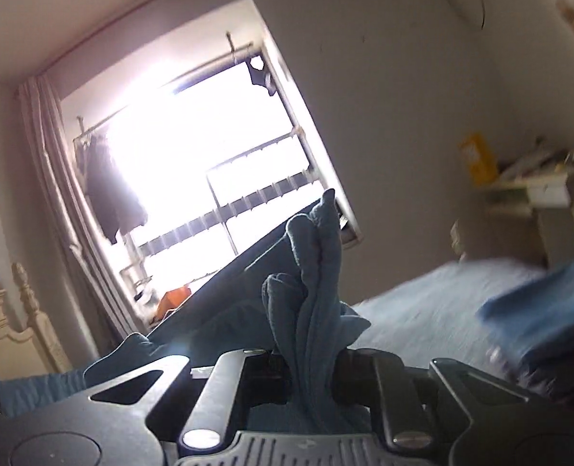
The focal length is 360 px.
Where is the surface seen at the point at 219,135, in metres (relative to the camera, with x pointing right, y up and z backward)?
(-0.537, 0.775, -2.747)

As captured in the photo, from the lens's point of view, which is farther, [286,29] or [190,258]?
[190,258]

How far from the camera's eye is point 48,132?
1.975 metres

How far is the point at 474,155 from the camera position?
170.8cm

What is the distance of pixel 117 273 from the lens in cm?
207.1

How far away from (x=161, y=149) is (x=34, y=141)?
1.042m

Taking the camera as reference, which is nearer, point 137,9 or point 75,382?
point 75,382

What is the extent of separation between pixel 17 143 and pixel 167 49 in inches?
49.38

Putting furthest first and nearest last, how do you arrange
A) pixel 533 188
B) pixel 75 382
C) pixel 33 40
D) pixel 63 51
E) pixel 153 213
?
pixel 153 213 → pixel 63 51 → pixel 33 40 → pixel 533 188 → pixel 75 382

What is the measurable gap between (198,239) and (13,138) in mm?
1691

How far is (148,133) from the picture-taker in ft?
8.745

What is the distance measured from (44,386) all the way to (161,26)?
2.146m

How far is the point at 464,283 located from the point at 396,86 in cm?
134.2

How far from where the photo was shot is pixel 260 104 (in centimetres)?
271.7

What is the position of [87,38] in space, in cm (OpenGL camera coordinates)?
(-144.2, 140.7, -200.1)

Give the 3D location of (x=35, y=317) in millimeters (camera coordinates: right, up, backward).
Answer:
(-1353, -425, -1539)

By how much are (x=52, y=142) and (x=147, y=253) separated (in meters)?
1.243

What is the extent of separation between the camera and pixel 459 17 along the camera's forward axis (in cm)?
183.8

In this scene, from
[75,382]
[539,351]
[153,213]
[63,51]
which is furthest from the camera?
[153,213]

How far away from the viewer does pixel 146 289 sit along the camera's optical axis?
2.511m

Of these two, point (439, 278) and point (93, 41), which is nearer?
point (439, 278)

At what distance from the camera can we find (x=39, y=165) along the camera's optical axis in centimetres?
192.2

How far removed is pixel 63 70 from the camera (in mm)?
2034
